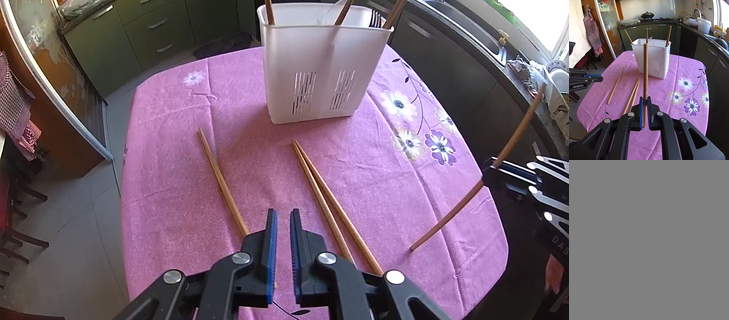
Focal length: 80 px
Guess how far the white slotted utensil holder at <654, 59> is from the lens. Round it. I'd estimate 27 cm.
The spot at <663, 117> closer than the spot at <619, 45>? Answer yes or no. yes
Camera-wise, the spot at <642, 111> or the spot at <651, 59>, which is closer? The spot at <642, 111> is the nearer one.
